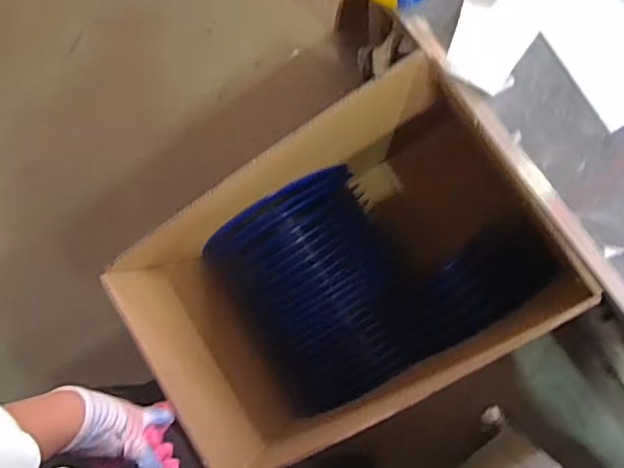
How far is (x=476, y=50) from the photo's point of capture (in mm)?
908

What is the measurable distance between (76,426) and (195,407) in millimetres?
354

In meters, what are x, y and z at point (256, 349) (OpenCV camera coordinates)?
(-0.097, 0.205, 1.049)

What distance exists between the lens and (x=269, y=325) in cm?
105.0

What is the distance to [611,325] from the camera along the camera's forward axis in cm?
121.9

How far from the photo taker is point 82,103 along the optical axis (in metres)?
1.518

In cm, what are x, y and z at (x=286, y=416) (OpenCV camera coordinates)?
(-4.3, 32.0, 103.7)

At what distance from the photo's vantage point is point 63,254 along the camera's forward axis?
4.918ft

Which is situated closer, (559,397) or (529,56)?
(529,56)

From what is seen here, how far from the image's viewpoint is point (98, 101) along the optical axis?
1.516 metres

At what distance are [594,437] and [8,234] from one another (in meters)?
1.502

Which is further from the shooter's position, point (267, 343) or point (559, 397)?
point (559, 397)

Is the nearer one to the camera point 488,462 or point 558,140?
point 558,140

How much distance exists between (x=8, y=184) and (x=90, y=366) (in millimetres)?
497

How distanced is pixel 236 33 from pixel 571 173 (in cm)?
95.0

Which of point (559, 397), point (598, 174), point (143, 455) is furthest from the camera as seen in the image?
point (559, 397)

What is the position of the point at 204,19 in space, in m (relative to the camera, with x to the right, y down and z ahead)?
(-0.268, -0.537, 1.492)

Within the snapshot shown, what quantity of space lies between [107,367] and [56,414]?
3.304 feet

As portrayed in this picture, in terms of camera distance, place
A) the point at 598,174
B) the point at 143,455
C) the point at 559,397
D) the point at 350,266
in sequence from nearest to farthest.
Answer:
the point at 143,455, the point at 598,174, the point at 350,266, the point at 559,397

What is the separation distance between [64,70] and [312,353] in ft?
3.353

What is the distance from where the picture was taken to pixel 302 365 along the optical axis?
1047 mm

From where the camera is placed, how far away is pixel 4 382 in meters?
1.464

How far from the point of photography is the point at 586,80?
2.992ft
